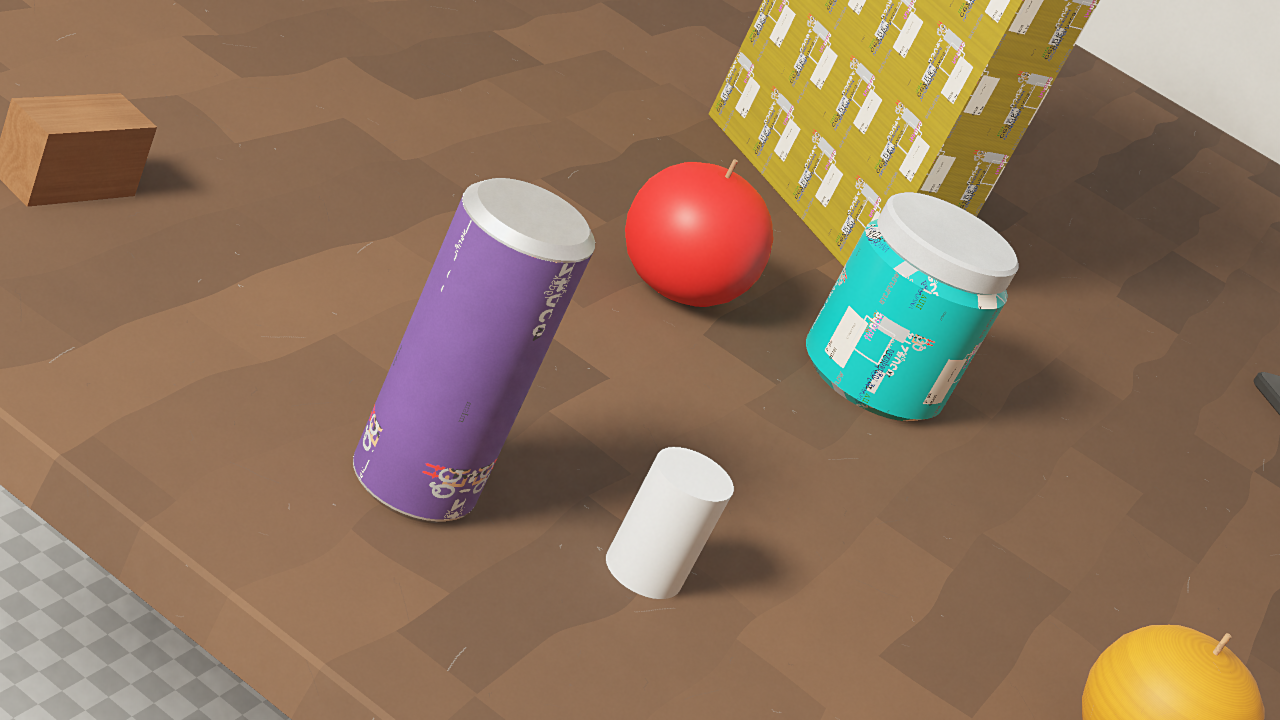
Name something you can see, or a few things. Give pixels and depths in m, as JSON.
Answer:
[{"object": "block", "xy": [74, 148], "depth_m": 0.831}, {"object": "can", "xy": [472, 348], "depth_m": 0.715}]

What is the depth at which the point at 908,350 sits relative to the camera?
0.976 m

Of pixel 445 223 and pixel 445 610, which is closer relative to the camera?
pixel 445 610

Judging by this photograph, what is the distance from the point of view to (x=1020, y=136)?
3.634 ft

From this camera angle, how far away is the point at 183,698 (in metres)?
1.569

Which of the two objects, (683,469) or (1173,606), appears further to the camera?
(1173,606)

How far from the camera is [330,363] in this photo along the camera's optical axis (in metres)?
0.828

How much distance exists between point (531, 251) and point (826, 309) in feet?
1.123

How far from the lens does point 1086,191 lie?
4.787ft

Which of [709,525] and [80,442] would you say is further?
[709,525]

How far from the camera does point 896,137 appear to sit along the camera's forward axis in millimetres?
1114

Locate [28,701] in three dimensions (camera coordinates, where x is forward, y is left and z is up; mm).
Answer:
(1497, 477, -267)

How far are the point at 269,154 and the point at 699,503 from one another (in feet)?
1.100

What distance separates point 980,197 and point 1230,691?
0.419 m

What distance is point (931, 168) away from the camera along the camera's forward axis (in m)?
1.091

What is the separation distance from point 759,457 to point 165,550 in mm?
321

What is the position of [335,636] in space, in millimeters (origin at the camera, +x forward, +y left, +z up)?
(682, 108, -98)

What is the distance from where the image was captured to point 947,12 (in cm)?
108.7
